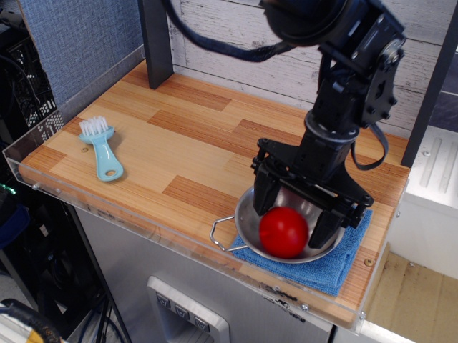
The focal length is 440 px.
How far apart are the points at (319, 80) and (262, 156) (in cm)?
8.8
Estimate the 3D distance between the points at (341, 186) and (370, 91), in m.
0.089
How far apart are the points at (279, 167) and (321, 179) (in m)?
0.047
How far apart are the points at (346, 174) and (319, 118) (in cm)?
6.3
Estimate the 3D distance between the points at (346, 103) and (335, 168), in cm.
6.3
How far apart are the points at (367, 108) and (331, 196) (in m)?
0.092
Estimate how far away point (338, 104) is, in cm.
29.2
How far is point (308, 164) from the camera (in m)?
0.332
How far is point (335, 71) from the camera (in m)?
0.310
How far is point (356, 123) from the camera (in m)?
0.301
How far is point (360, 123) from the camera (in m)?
0.296
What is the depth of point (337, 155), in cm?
31.5
